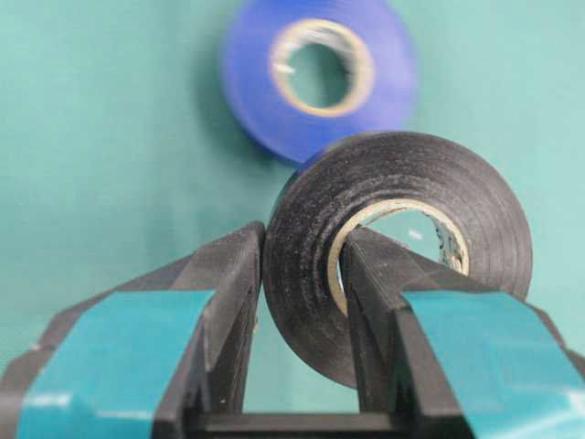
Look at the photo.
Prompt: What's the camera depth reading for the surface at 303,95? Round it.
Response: 9 inches

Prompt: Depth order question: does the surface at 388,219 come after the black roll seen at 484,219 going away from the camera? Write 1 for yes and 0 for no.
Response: 1

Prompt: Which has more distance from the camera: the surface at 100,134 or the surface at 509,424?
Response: The surface at 100,134

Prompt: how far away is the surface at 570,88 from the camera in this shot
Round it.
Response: 10 inches

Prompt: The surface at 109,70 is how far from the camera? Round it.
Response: 9 inches

